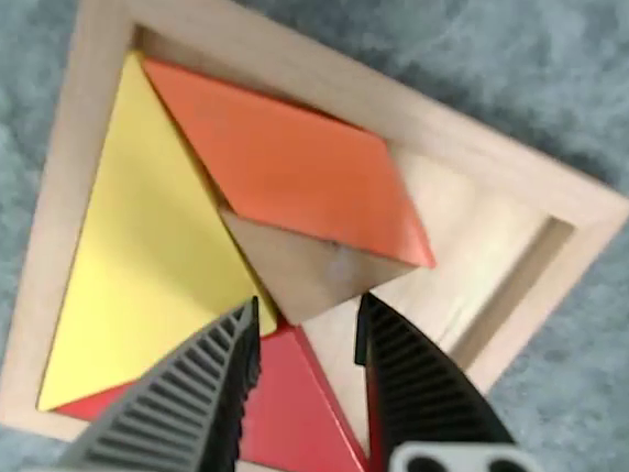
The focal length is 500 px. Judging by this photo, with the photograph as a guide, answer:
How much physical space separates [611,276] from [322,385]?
75mm

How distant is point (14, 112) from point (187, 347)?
2.39 inches

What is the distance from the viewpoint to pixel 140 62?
95mm

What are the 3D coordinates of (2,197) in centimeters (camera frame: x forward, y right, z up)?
(11.6, -7.3, 0.9)

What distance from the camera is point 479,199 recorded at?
0.359 feet

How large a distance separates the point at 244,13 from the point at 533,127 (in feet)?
0.19

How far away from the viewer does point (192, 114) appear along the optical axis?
3.92 inches

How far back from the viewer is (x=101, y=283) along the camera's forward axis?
0.400 feet

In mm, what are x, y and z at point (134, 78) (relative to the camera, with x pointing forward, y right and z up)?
(96, -35, 30)

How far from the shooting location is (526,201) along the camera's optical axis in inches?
4.10

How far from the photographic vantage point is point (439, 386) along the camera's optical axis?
0.308 feet

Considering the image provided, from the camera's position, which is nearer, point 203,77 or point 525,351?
point 203,77

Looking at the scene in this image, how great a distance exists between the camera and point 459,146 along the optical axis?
99 millimetres

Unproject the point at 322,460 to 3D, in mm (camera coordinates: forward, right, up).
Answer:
(153, 2, -68)

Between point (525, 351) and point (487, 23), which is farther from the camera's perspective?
point (525, 351)

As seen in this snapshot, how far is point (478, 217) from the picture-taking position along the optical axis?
0.11 m

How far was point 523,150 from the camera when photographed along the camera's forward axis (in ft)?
0.32

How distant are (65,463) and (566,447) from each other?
0.460 ft

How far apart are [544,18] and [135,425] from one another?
0.10 meters
